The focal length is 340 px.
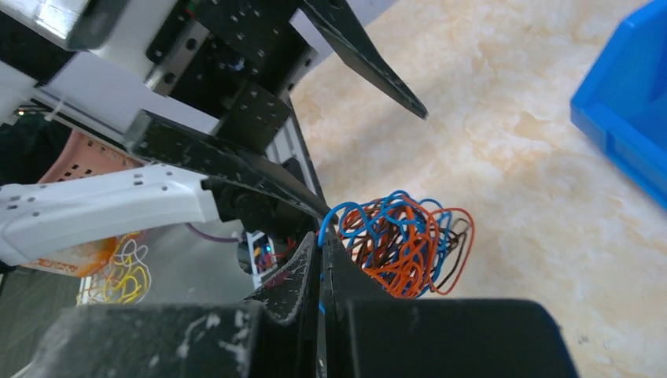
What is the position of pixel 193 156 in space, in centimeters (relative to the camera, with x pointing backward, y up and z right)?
(-17.6, 1.8, -7.3)

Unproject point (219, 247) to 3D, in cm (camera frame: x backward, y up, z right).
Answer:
(-52.8, -8.7, -17.8)

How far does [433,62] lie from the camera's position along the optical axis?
44.9cm

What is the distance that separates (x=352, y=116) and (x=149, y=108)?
15.24 inches

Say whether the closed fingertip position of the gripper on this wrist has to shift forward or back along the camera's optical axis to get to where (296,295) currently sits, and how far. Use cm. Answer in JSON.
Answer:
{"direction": "back", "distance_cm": 6.9}

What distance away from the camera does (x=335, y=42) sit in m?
0.183

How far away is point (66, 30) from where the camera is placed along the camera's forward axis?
0.386ft

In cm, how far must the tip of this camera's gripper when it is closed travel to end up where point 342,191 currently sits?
29.8

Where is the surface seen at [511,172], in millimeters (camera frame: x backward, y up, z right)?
(-337, 18, 177)

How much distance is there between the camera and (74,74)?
20.98 inches

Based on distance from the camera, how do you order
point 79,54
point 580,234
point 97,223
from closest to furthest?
point 580,234 → point 97,223 → point 79,54

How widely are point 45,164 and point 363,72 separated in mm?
806

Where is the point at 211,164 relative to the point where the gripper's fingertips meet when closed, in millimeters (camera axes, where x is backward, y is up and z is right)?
(-34, 35, -62)

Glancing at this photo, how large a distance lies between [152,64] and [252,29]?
5.1 cm

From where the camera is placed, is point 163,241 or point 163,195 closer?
point 163,195

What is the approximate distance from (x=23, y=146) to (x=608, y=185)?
97.5 cm

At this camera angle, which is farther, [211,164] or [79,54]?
[79,54]

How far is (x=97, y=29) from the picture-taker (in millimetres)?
131

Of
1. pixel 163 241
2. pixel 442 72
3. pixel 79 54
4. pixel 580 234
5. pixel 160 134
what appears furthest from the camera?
pixel 163 241

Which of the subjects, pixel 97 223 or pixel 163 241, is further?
pixel 163 241

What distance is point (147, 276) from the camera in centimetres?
59.4

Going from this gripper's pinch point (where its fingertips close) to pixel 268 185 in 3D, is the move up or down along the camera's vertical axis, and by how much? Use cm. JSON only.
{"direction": "up", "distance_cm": 2.4}

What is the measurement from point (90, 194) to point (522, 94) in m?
0.446

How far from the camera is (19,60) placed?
200 mm

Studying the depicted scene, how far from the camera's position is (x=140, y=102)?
60.2 centimetres

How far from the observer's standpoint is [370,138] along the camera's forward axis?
45.6 centimetres

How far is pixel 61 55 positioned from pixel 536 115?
1.316 feet
